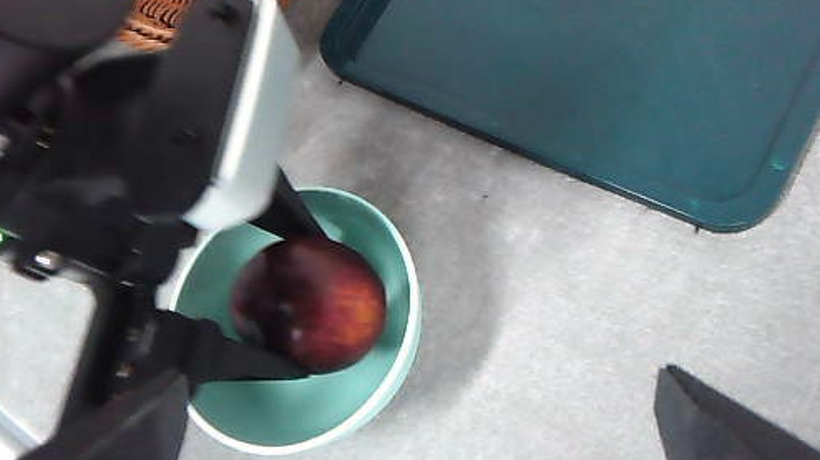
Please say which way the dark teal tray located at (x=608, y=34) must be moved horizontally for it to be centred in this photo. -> Left.
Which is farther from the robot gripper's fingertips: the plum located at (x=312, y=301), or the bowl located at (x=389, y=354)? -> The bowl.
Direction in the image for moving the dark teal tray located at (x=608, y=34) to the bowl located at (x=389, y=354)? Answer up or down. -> Down.
